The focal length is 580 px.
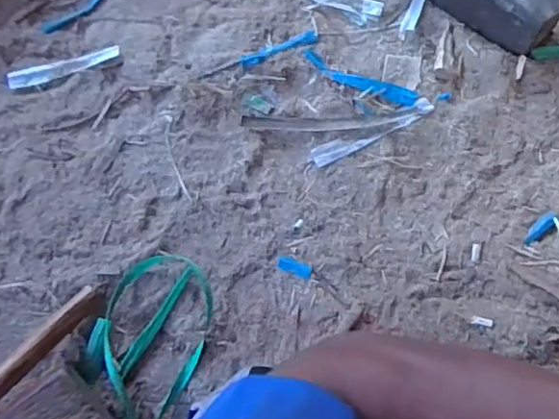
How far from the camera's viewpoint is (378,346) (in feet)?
1.08

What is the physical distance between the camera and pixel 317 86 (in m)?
0.93

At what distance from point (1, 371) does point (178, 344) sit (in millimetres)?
216

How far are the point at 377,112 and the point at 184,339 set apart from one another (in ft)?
1.48

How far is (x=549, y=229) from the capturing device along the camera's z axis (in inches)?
32.37

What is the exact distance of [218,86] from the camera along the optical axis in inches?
36.75

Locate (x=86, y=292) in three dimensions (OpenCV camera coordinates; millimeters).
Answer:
(-263, 113, 825)

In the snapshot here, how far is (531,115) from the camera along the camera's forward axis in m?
0.89

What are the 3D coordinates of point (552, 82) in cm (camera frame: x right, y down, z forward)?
(44.5, -20.7, 90.1)

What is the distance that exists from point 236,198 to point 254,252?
0.293ft

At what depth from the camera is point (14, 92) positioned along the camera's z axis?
0.95m

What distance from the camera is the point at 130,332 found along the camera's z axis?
0.83 meters

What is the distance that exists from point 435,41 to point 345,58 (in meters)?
0.15

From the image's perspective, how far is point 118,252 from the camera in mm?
860

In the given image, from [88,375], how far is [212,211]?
10.87 inches

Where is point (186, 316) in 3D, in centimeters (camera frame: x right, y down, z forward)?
(-12.7, 14.8, 82.6)

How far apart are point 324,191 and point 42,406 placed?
0.47 m

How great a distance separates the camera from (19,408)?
0.74 metres
